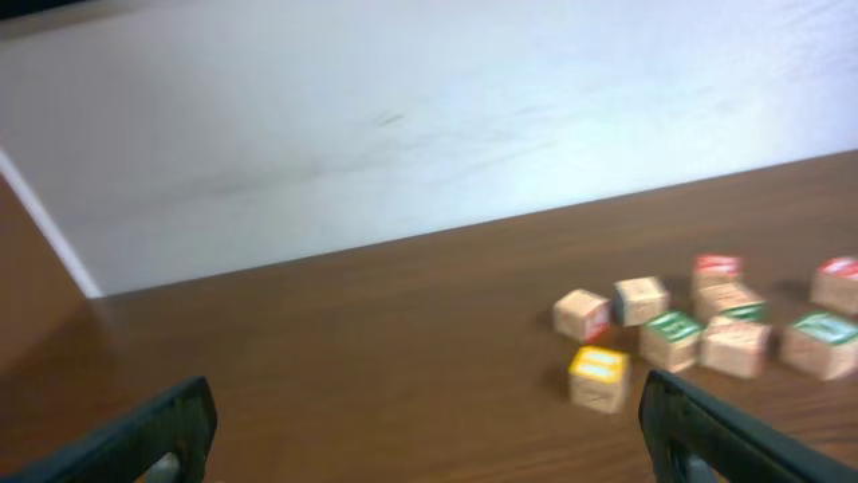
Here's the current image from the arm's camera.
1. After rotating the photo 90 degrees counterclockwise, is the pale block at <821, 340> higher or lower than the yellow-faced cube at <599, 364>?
higher
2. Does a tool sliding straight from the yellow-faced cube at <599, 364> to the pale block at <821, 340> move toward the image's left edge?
no
